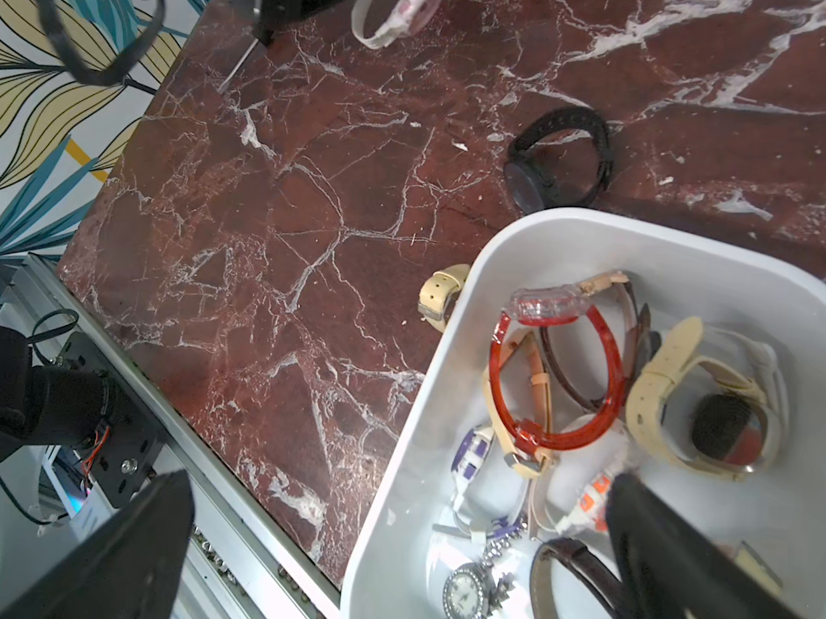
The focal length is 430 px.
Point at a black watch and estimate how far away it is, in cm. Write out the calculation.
Pixel: (535, 189)
Endpoints: (503, 166), (611, 151)
Size in pixels = √((611 - 503)² + (166 - 151)²) = 109 px
Real size ≈ 7.1 cm
Distance = focal length × real size / size in pixels = 430 × 7.1 / 109 = 28.0 cm
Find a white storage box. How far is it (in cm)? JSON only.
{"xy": [802, 512], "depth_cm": 19.0}
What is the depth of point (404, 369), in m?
0.304
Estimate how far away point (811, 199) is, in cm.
23.1
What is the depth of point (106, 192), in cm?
56.4
